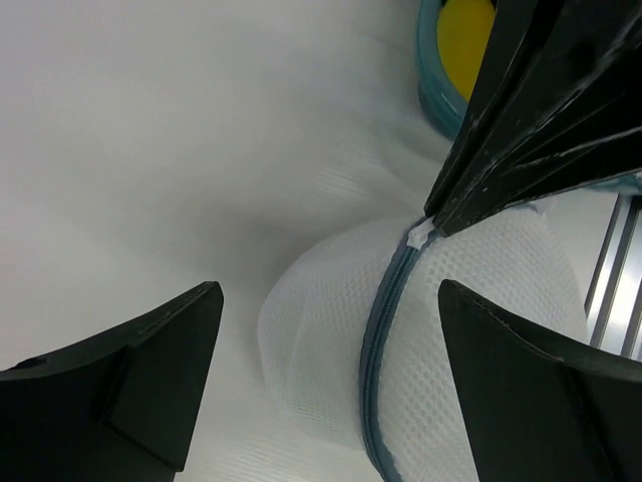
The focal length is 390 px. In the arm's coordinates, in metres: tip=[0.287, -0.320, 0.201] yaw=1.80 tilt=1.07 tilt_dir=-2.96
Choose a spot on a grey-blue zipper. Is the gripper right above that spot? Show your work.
Grey-blue zipper: at (419, 235)
Where the gripper would land: (321, 300)
Gap right in the image ≈ 0.039 m
Gap up in the image ≈ 0.025 m
Image right, in the arm's axes = (cos(yaw), sin(yaw)) = (cos(1.80), sin(1.80)) = (-0.227, 0.974)
Image up, in the arm's axes = (-sin(yaw), cos(yaw)) = (-0.974, -0.227)
Move = gap right × image right + gap up × image up = 0.039 × (-0.227, 0.974) + 0.025 × (-0.974, -0.227) = (-0.033, 0.032) m
New position = tip + move = (0.287, -0.320) + (-0.033, 0.032) = (0.254, -0.288) m
Length of the move = √((-0.033)² + 0.032²) = 0.046 m
Lined up (within 0.02 m)? 0.046 ≥ 0.02, so no
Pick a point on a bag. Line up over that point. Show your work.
Bag: at (353, 346)
Where the gripper would land: (321, 300)
Gap right in the image ≈ 0.013 m
Gap up in the image ≈ -0.023 m
Image right, in the arm's axes = (cos(yaw), sin(yaw)) = (cos(1.80), sin(1.80)) = (-0.227, 0.974)
Image up, in the arm's axes = (-sin(yaw), cos(yaw)) = (-0.974, -0.227)
Move = gap right × image right + gap up × image up = 0.013 × (-0.227, 0.974) + (-0.023) × (-0.974, -0.227) = (0.019, 0.018) m
New position = tip + move = (0.287, -0.320) + (0.019, 0.018) = (0.306, -0.302) m
Length of the move = √(0.019² + 0.018²) = 0.026 m
Already lined up (within 0.02 m)? 0.026 ≥ 0.02, so no
